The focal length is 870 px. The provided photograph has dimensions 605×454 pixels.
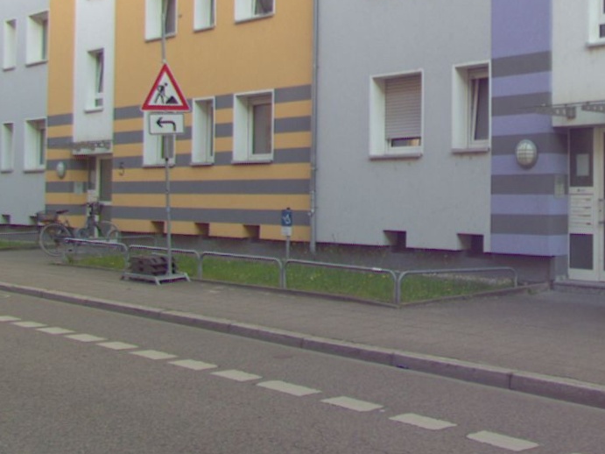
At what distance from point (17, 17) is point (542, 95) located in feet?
58.8

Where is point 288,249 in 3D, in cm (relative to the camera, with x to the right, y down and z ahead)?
(-20, 37, 1580)

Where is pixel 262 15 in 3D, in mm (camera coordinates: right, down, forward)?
(-779, -4186, 18032)

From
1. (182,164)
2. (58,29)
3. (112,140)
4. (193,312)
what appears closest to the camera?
(193,312)

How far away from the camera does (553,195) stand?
11.7 meters

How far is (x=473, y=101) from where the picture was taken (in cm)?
1341

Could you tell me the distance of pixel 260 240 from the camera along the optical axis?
17.1 metres

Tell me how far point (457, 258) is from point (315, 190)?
11.2ft

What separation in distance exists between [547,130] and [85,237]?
12132mm

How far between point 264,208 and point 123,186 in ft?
17.2

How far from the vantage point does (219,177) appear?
18241 millimetres

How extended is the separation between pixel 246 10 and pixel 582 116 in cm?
870

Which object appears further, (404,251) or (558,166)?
(404,251)

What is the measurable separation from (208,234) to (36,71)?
8909mm

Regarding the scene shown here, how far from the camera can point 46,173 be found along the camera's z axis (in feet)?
78.9

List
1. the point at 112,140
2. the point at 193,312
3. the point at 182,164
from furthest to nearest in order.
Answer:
the point at 112,140 > the point at 182,164 > the point at 193,312

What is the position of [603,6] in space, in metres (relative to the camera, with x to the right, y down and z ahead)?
(4.06, -2.90, 11.21)

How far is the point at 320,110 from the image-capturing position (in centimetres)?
1578

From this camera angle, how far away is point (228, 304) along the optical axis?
476 inches

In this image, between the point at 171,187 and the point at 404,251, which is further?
the point at 171,187

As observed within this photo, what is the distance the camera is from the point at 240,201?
1770 cm

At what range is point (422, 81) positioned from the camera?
541 inches

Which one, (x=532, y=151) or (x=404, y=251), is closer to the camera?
(x=532, y=151)
